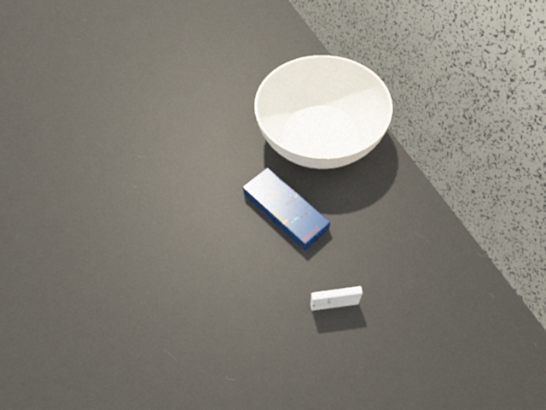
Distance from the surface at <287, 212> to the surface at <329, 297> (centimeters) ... 11.7
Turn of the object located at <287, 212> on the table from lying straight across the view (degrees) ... 47
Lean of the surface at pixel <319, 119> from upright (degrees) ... 90
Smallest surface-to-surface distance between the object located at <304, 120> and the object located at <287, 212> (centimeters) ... 2.3
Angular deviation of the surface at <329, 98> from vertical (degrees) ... 45
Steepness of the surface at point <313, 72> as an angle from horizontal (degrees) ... 70
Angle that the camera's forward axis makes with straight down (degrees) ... 31
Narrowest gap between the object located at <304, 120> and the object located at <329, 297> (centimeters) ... 14.5
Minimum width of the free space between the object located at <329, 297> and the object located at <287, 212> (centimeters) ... 6.2
